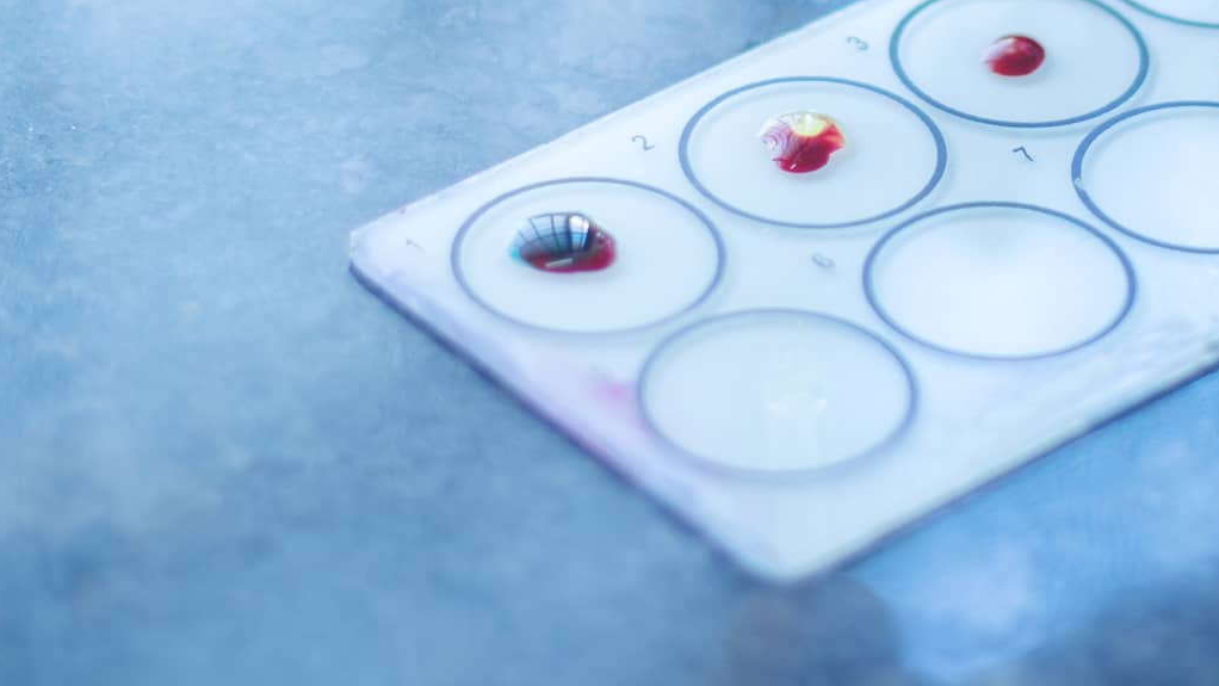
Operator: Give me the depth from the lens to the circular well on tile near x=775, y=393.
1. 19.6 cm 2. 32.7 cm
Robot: 2. 32.7 cm
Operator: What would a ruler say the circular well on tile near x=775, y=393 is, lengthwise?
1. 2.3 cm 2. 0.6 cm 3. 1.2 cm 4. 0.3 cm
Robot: 1. 2.3 cm
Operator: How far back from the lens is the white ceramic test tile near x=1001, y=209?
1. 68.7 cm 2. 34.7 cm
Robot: 2. 34.7 cm
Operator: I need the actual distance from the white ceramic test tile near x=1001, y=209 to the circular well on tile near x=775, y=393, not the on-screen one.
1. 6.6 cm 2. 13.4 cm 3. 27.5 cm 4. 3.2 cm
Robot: 4. 3.2 cm
